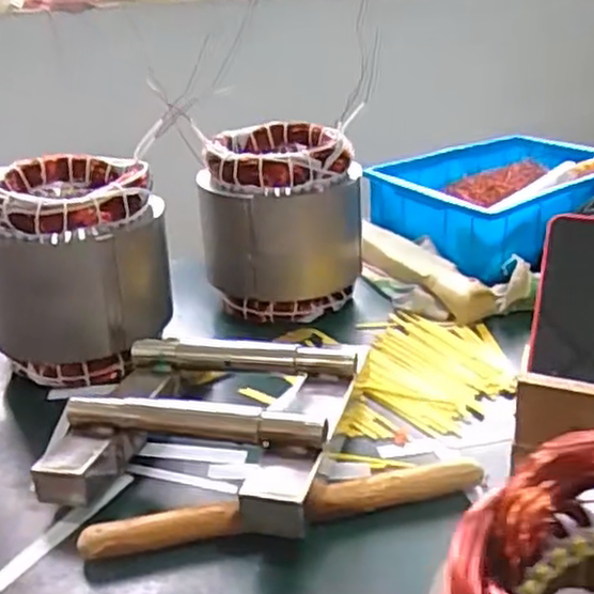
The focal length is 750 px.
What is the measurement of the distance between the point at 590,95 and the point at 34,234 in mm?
1415

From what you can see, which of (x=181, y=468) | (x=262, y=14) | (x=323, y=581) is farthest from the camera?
(x=262, y=14)

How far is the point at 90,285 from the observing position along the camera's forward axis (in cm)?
58.6

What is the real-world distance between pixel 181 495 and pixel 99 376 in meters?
0.152

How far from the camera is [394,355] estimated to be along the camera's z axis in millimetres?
652

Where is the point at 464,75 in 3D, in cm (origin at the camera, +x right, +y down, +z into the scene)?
(36.1, -47.9, 159.2)

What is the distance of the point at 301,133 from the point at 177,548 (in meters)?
0.435

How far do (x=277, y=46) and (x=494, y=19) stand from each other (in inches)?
18.53

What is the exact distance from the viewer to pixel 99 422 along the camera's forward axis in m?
0.503

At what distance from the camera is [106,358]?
61.5cm

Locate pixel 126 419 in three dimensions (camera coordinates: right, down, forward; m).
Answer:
(-0.111, 0.079, 0.498)

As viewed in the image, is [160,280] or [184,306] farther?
[184,306]

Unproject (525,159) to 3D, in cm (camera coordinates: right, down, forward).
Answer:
(28.2, -17.0, 92.1)

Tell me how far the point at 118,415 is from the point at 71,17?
728 mm

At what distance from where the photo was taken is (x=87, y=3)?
1.028 meters

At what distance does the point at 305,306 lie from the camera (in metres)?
0.704

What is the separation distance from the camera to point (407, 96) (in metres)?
1.657

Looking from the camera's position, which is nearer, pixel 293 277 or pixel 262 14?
pixel 293 277

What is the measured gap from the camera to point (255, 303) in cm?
70.5

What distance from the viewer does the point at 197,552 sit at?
457 mm

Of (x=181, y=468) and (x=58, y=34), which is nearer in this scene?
(x=181, y=468)

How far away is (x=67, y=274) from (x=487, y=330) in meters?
0.371

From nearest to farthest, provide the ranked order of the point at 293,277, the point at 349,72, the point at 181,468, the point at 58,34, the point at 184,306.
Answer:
the point at 181,468, the point at 293,277, the point at 184,306, the point at 58,34, the point at 349,72
